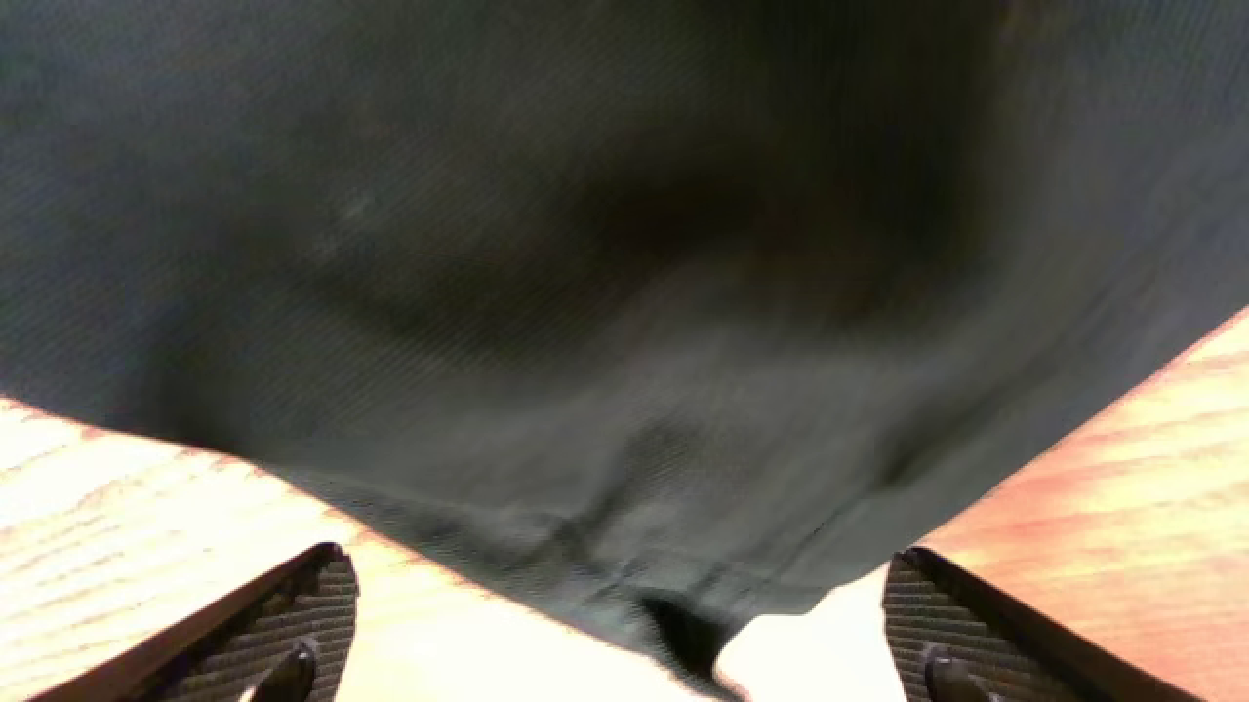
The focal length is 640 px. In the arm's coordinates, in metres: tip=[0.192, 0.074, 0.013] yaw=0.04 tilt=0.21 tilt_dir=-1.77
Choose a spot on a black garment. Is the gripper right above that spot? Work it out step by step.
Black garment: at (644, 283)
Going straight down, the gripper lands at: (625, 464)
Gap right in the image ≈ 0.002 m
Gap up in the image ≈ 0.035 m
Image right, in the arm's axes = (cos(yaw), sin(yaw)) = (cos(0.04), sin(0.04)) = (0.999, 0.040)
Image up, in the arm's axes = (-sin(yaw), cos(yaw)) = (-0.040, 0.999)
Move = gap right × image right + gap up × image up = 0.002 × (0.999, 0.040) + 0.035 × (-0.040, 0.999) = (0.001, 0.035) m
Target = tip + move = (0.192, 0.074) + (0.001, 0.035) = (0.193, 0.109) m
Distance to move = √(0.001² + 0.035²) = 0.035 m
Lined up (within 0.02 m)? 0.035 ≥ 0.02, so no
